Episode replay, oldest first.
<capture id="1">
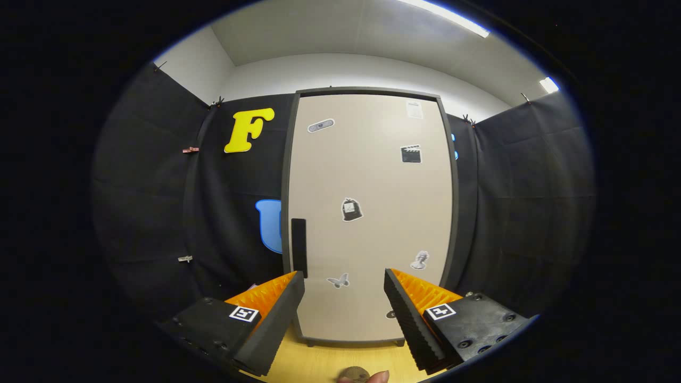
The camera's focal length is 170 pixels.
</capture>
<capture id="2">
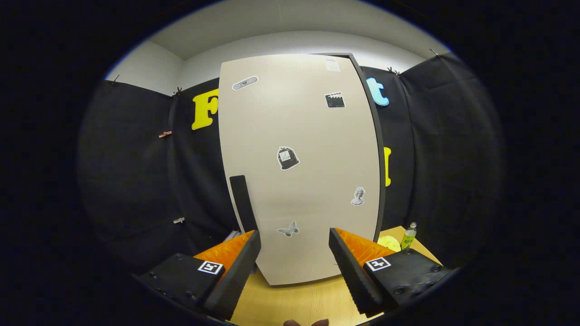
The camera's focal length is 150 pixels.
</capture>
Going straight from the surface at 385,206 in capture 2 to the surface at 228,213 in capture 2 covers 102.5 cm.
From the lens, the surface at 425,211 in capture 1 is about 33.5 cm away.
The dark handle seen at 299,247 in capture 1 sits 34.9 cm from the camera.
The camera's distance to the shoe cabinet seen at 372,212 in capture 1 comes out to 34.3 cm.
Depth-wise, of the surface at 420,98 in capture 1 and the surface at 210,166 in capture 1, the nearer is the surface at 420,98 in capture 1.
